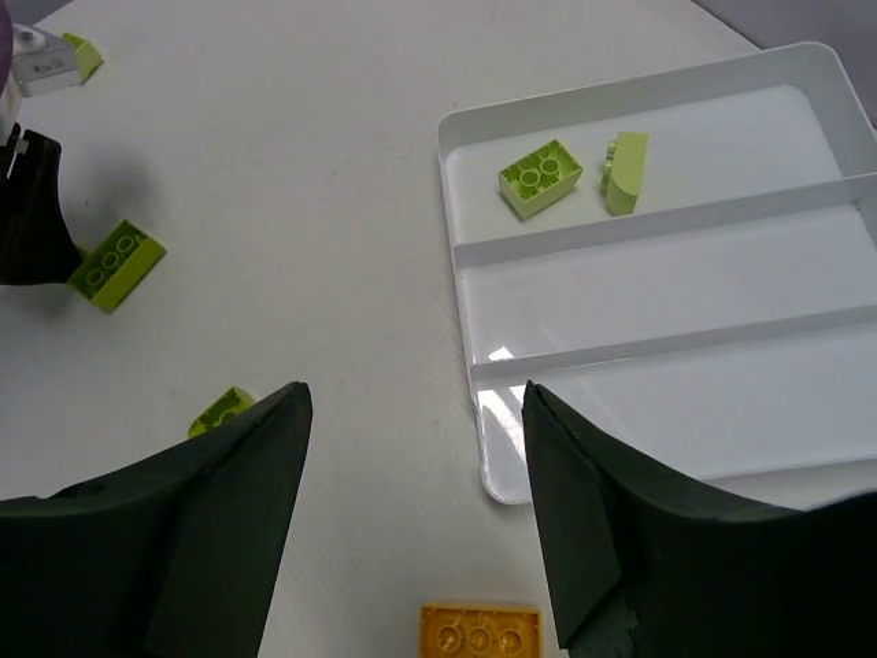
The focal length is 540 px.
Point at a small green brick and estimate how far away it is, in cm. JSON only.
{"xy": [111, 273], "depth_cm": 39.7}
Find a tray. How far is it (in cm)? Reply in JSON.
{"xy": [705, 321], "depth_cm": 33.3}
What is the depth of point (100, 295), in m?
0.389
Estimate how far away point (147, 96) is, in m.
0.479
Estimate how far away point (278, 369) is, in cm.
36.8
